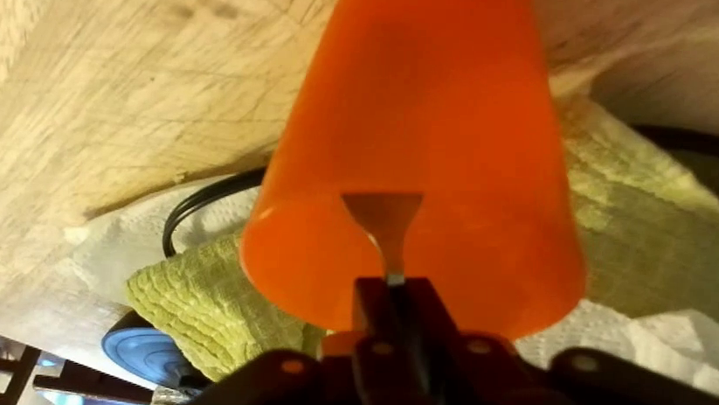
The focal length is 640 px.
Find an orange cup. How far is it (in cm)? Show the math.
Pixel: (423, 118)
Endpoints: (284, 134), (562, 148)
Span in pixels = sqrt((562 - 284)^2 + (148 - 134)^2) = 278 px
Real span ≈ 6.5 cm
Distance from the camera = focal length * real span / span in pixels = 640 * 6.5 / 278 = 15.0 cm
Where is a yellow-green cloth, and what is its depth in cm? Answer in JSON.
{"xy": [683, 254], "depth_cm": 21.6}
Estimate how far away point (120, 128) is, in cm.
26.1
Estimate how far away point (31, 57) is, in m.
0.234
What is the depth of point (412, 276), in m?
0.174
